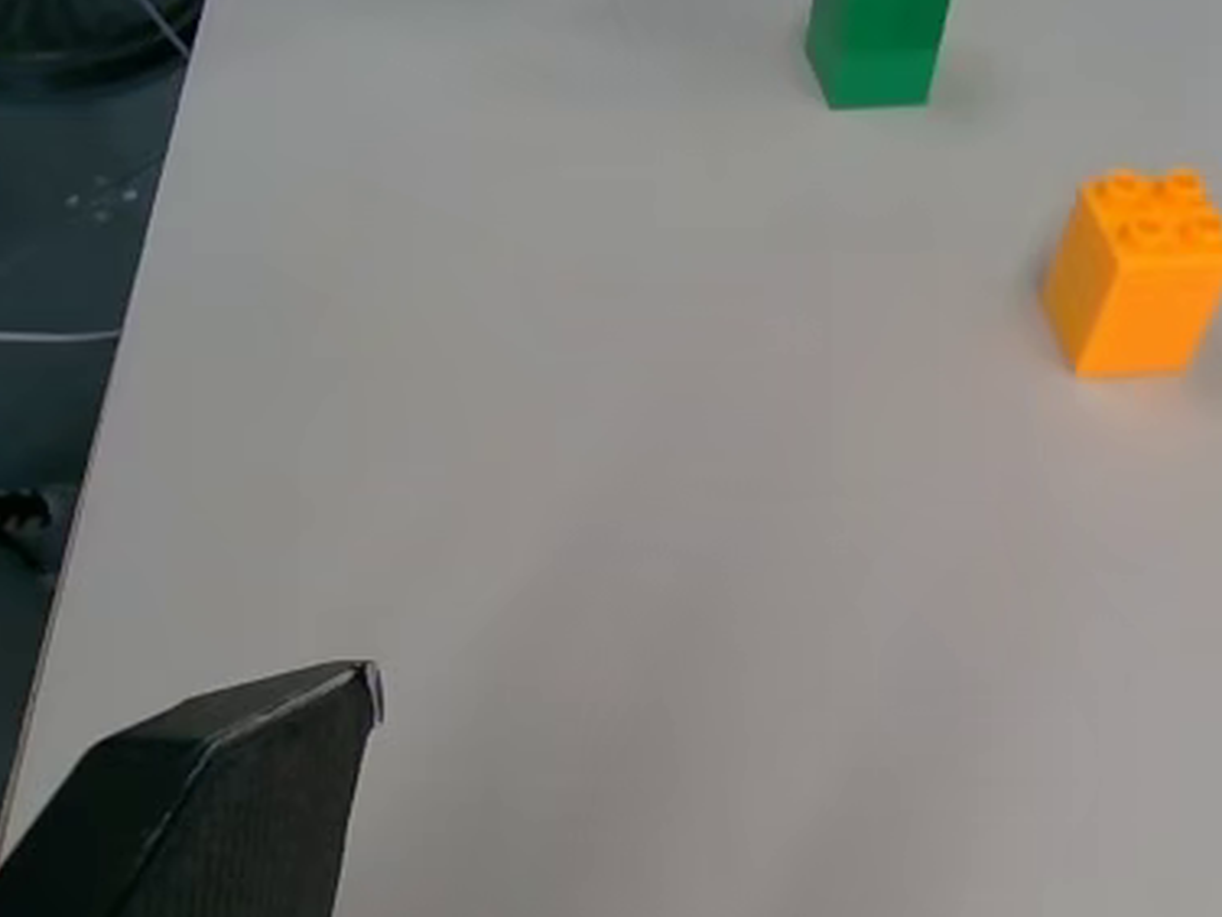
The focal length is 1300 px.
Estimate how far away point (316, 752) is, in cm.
8.9
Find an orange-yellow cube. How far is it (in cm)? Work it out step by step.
Pixel: (1142, 268)
Opposite edges: (1135, 173), (1145, 371)
Size in the image = √((1145 - 1135)² + (371 - 173)²) = 198 px
Physical size ≈ 4.6 cm
Distance from the camera = focal length × physical size / size in the image = 1300 × 4.6 / 198 = 30.2 cm
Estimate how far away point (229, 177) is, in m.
0.345
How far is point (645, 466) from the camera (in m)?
0.290
